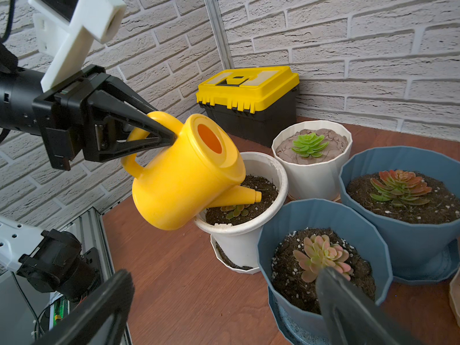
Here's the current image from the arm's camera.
Prompt: sideways move needed to align with the succulent at (325, 254)?
(A) 11.7 centimetres right
(B) 11.7 centimetres left
Response: A

Prompt: The spout is on the left or the right of the end effector?
(A) left
(B) right
Response: B

Prompt: Measure the sideways offset of the white pot at (313, 180) from the jaws.
(A) 15.4 centimetres left
(B) 15.4 centimetres right
Response: B

Prompt: If the gripper moves 27 centimetres in the direction it points, is it still short of the spout, or not?
(A) No
(B) Yes
Response: A

